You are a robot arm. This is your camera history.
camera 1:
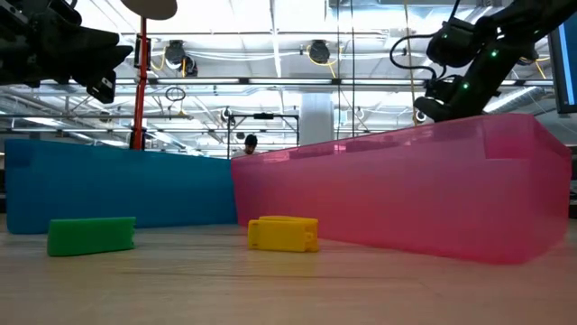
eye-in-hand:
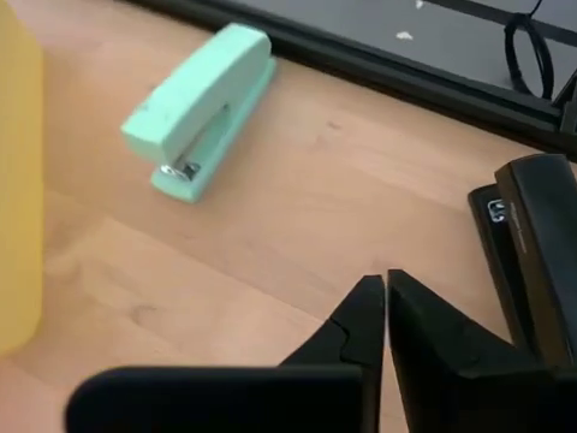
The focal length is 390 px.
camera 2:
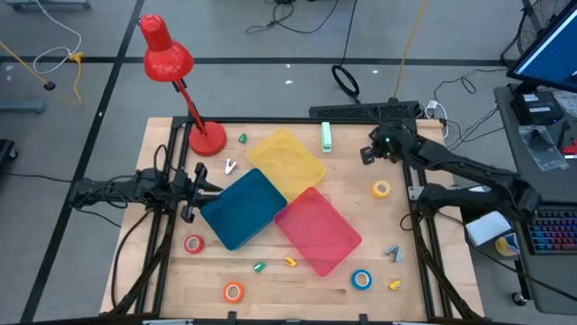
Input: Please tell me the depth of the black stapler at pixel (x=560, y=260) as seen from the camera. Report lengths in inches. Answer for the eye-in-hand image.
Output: 6.9 inches.
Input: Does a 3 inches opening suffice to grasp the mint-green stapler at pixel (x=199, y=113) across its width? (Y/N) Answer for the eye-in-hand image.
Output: Y.
